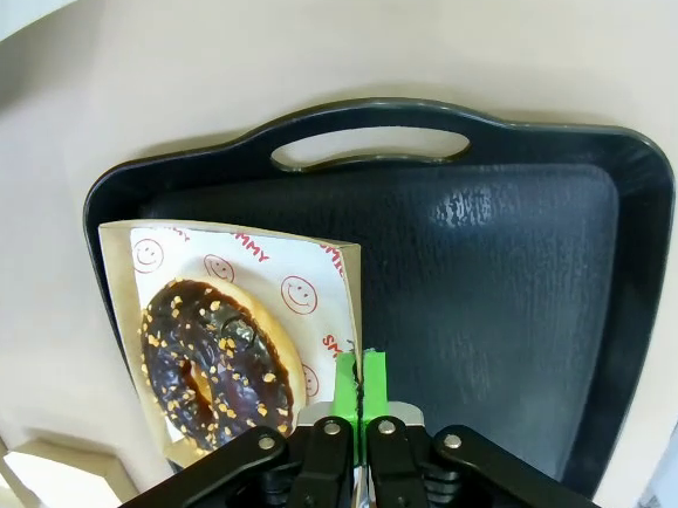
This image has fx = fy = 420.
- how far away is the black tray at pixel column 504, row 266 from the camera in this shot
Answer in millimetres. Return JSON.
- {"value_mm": 200}
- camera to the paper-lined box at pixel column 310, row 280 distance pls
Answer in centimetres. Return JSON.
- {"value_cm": 15.2}
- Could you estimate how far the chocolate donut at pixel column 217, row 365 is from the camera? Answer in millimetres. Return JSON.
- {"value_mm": 161}
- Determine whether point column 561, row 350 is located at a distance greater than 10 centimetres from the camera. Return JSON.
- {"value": true}
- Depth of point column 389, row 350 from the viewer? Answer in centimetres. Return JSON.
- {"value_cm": 22.2}
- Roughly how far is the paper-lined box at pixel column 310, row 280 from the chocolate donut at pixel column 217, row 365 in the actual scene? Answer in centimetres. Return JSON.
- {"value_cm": 5.3}
